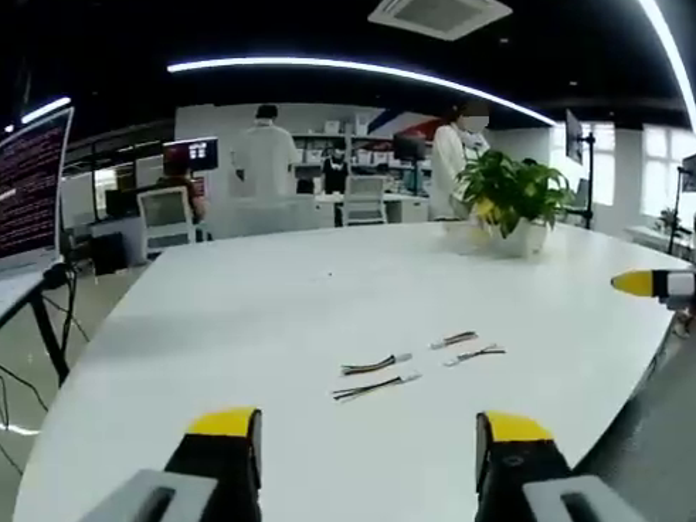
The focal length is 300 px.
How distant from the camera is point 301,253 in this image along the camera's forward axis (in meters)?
0.887

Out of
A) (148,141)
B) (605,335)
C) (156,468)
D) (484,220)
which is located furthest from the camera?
(148,141)

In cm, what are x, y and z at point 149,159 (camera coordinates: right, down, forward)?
(-375.0, -191.0, 446.7)

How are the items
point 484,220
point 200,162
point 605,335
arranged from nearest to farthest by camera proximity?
point 605,335
point 484,220
point 200,162

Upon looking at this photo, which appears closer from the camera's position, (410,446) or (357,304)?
(410,446)

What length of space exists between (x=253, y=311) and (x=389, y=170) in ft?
16.634

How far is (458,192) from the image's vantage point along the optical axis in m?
1.550

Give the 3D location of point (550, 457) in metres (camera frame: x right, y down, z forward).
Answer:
(0.060, 0.060, 0.060)

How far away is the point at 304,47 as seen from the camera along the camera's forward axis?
3295 millimetres

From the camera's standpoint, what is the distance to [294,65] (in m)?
4.165

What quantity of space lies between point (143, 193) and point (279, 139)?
1.277 m

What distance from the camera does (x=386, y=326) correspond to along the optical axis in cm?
44.4

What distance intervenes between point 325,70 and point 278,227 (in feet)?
14.713

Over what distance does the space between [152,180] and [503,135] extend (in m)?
7.457

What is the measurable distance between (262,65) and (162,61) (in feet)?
5.664

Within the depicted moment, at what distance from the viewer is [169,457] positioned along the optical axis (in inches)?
7.65

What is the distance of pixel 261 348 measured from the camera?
39.0 centimetres

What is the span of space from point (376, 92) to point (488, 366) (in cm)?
627.8

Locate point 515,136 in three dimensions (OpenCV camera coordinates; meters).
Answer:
(3.676, -2.853, 5.539)

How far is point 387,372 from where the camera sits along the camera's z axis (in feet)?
1.091

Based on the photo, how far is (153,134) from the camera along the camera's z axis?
447.0 cm

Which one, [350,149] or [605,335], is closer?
[605,335]
